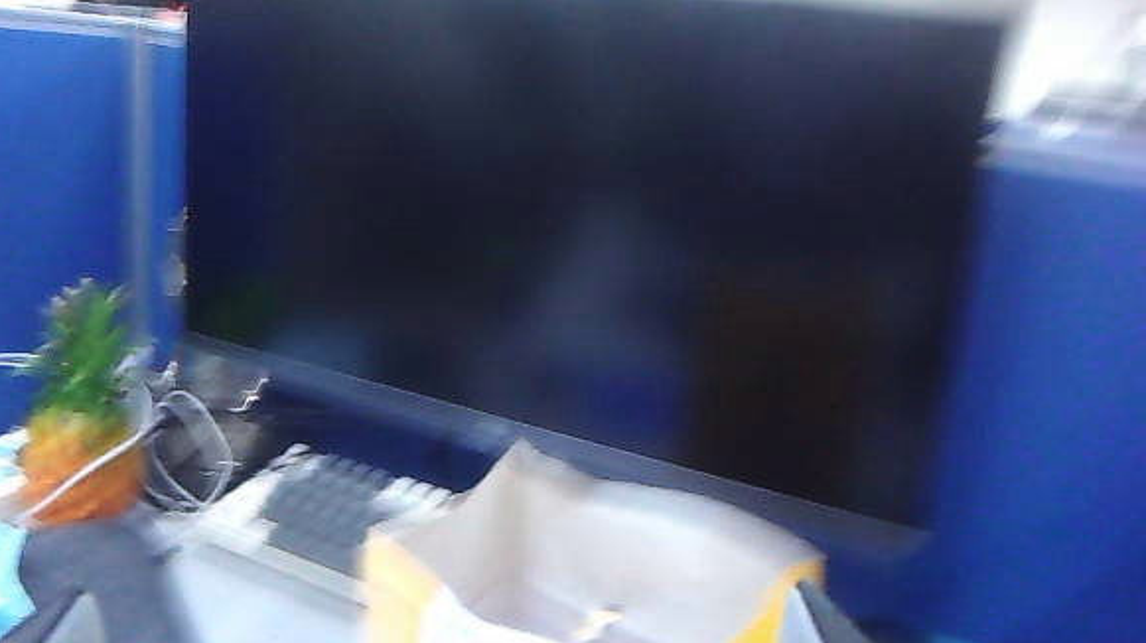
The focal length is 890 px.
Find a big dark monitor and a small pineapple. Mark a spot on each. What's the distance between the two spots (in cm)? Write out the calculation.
Big dark monitor: pixel (574, 251), depth ≈ 64.6 cm
Small pineapple: pixel (75, 436), depth ≈ 77.1 cm
Gap across the image ≈ 44.9 cm
Depth gap = 77.1 - 64.6 = 12.5 cm
Straight-line distance = √(gap across the image² + depth gap²) = √(44.9² + 12.5²) = 46.6 cm
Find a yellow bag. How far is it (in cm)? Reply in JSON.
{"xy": [574, 608], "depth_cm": 41.3}
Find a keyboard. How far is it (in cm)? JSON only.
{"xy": [324, 509], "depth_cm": 80.8}
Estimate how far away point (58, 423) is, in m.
0.777
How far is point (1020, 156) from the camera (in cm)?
63.3
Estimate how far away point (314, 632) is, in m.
0.718
